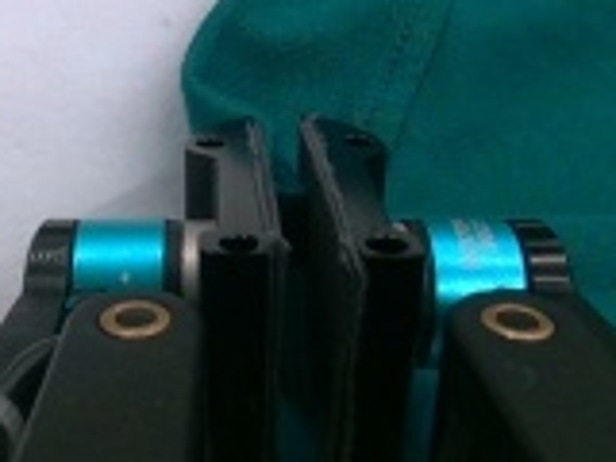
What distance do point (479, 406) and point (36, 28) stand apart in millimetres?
89

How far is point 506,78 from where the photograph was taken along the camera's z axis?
125mm

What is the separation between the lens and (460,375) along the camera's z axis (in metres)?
0.07

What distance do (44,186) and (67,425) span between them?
5.9cm

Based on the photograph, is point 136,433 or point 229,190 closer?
point 136,433

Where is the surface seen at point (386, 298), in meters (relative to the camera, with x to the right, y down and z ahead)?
(0.007, 0.006, 0.080)

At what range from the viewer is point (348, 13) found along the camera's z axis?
0.12m

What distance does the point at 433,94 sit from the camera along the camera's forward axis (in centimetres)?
11.9

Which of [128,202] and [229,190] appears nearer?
[229,190]

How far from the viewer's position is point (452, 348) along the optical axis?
0.247 feet

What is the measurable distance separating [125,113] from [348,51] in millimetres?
34

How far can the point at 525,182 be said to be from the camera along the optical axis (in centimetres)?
11.7

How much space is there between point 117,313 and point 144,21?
0.07 metres

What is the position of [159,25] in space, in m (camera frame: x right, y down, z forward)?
(-0.024, -0.033, 0.129)

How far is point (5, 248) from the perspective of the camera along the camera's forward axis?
106 millimetres

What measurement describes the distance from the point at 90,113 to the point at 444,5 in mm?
55

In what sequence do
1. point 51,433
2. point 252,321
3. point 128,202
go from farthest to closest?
point 128,202 → point 252,321 → point 51,433

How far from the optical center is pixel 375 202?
0.288 feet

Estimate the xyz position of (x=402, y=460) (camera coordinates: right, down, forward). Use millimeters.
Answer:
(9, 23, 86)

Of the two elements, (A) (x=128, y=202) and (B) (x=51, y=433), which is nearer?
(B) (x=51, y=433)

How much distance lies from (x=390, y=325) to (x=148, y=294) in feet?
0.08

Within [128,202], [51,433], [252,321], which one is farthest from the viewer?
[128,202]

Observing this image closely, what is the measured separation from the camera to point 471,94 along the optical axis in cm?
12.1
